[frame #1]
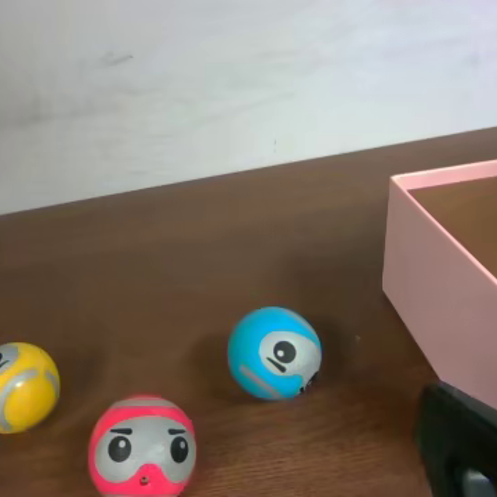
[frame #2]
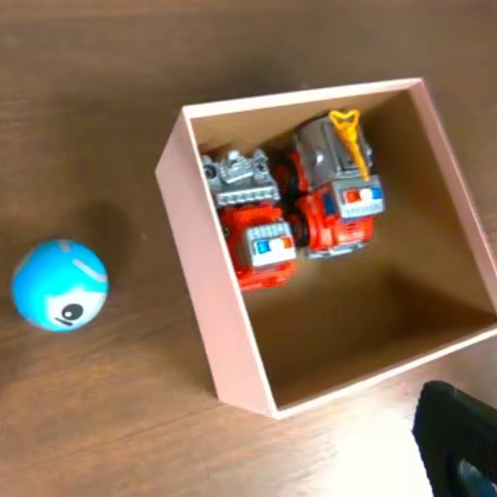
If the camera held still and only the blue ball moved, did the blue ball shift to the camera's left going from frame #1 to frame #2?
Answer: yes
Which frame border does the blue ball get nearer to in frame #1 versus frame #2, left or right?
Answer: right
